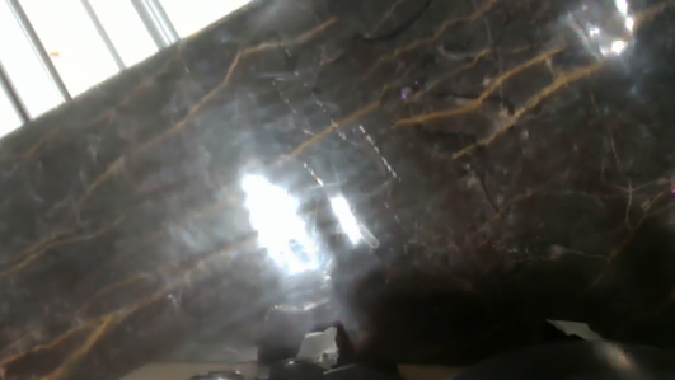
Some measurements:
<question>Is the surface at <191, 13> nearer than 0.2 m to the camera or not? Return a boolean.</question>
<answer>false</answer>
<question>Estimate the distance between the camera and the surface at <579, 125>.</question>
<answer>roughly 0.246 m</answer>
<question>Roughly how far is the surface at <268, 174> from the surface at <59, 212> in the actual scene?</question>
<answer>roughly 0.087 m</answer>
<question>If I'm looking through this camera, how far away is the surface at <490, 346>?</question>
<answer>roughly 0.234 m</answer>
<question>For this image, determine the depth of the surface at <59, 212>.</question>
<answer>roughly 0.237 m</answer>
<question>Compute the depth of the surface at <268, 174> in camera coordinates.</question>
<answer>roughly 0.240 m</answer>
<question>Checking: how far is the surface at <566, 94> from my camera right now?</question>
<answer>roughly 0.247 m</answer>
